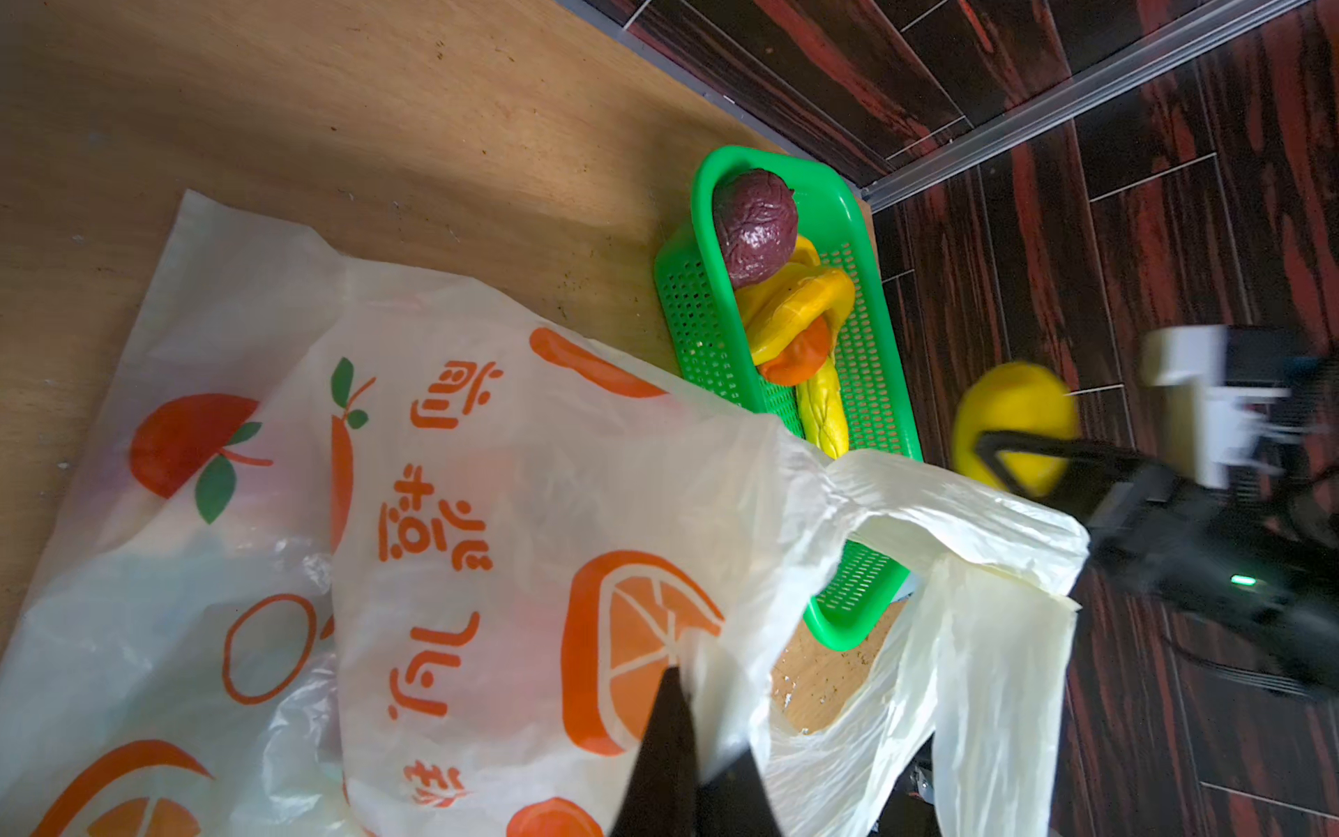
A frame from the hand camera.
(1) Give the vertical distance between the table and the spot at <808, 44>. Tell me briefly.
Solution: It's 8.4 cm up.
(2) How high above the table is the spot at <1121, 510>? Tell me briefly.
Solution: It's 26.7 cm up.
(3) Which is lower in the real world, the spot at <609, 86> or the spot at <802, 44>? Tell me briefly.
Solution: It's the spot at <609, 86>.
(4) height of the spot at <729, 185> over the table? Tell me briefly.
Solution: It's 10.0 cm up.
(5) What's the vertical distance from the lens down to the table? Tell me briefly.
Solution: The camera is at 29.5 cm.
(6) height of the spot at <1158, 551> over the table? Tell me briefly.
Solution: It's 27.7 cm up.
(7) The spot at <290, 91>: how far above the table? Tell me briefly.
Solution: It's 0.0 cm up.
